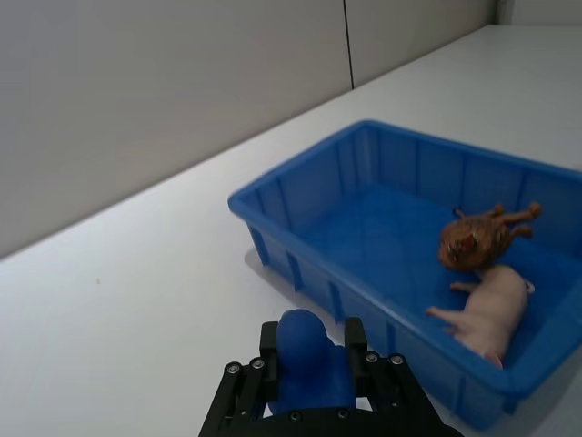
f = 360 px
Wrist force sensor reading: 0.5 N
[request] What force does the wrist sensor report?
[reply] 0.5 N
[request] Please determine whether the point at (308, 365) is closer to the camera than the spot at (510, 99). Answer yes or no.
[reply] Yes.
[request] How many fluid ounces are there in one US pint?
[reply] 16 US fluid ounces
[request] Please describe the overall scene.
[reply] A blue plastic bin containing a pink toy pig and a brown toy animal rests on a white surface. In the foreground, a black gripper is positioned around a blue object. A plain, light-coloured wall or panel stands in the background.
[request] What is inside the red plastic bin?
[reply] The bin is blue; it holds two toy animals.
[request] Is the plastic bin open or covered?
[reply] The bin is open at the top, with no cover on it.
